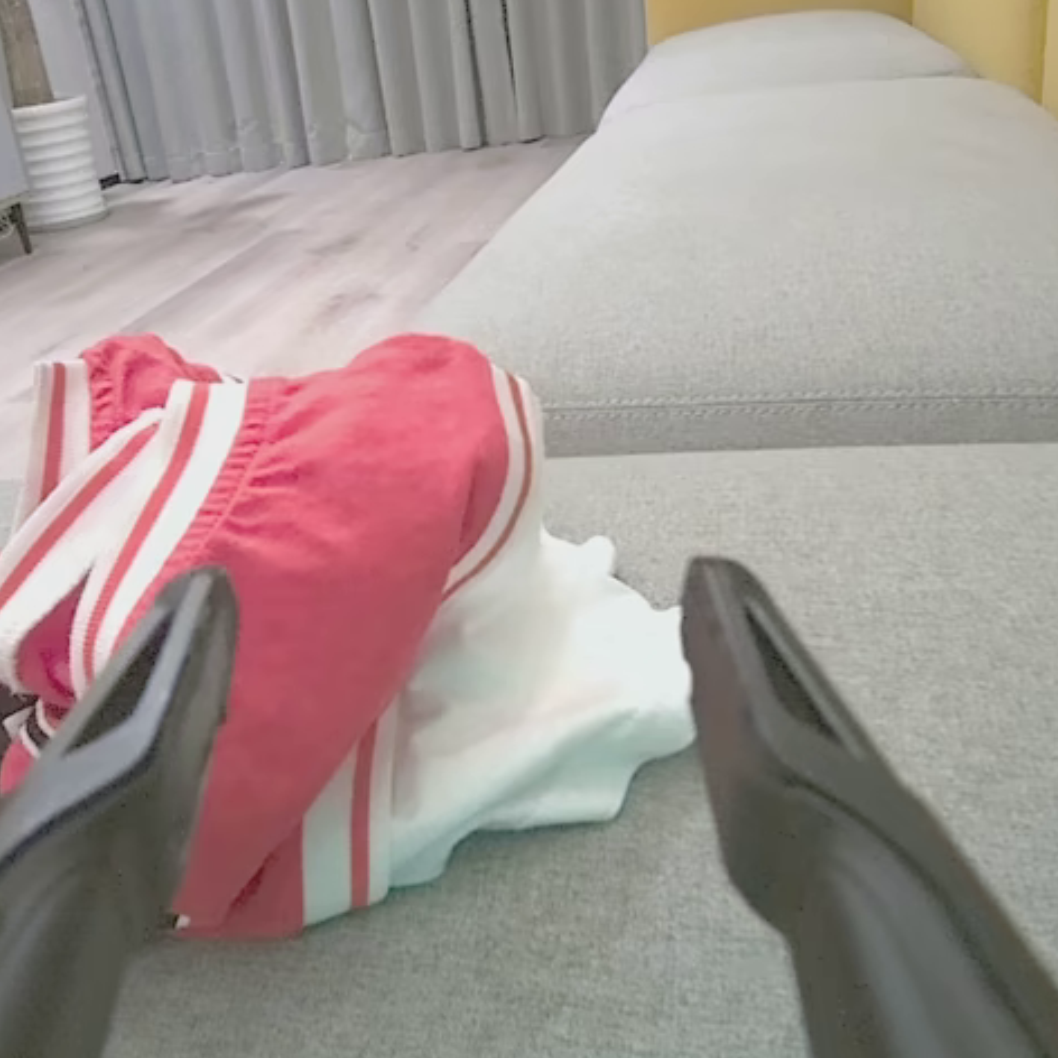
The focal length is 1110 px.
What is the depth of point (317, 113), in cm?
384.0
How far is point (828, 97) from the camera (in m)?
1.32
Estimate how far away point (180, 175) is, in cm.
405.3
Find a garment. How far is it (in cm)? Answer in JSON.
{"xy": [456, 671], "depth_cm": 25.7}
